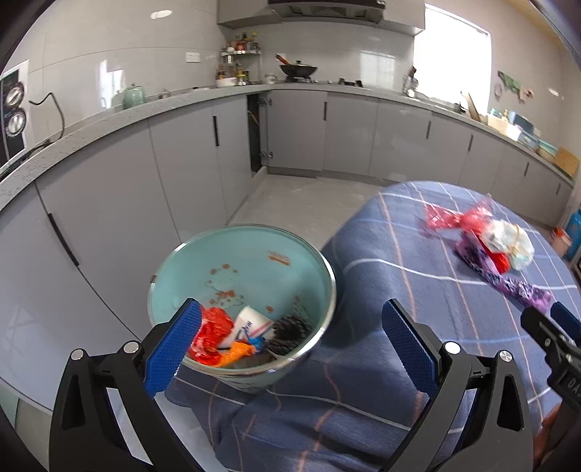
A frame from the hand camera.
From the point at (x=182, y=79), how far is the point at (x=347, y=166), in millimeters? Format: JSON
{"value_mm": 1459}

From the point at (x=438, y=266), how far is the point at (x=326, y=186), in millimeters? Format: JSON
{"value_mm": 1552}

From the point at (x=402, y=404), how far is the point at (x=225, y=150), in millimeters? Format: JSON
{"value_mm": 1149}

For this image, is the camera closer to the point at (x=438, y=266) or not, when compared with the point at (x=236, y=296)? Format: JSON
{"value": true}

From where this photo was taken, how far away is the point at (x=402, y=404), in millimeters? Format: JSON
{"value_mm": 126}

